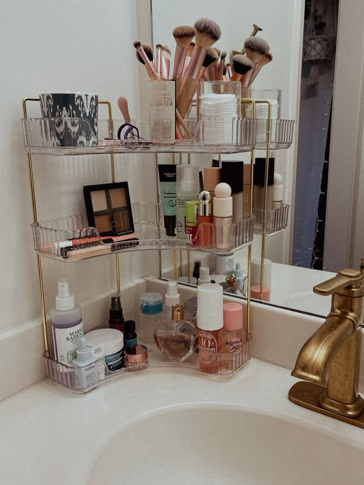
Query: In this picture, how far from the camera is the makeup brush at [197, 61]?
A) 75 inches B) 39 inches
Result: B)
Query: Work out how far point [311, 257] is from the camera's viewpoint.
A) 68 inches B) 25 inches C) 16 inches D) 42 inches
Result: D)
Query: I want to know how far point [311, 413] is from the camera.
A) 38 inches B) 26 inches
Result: A)
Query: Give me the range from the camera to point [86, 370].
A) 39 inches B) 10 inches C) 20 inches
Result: A)
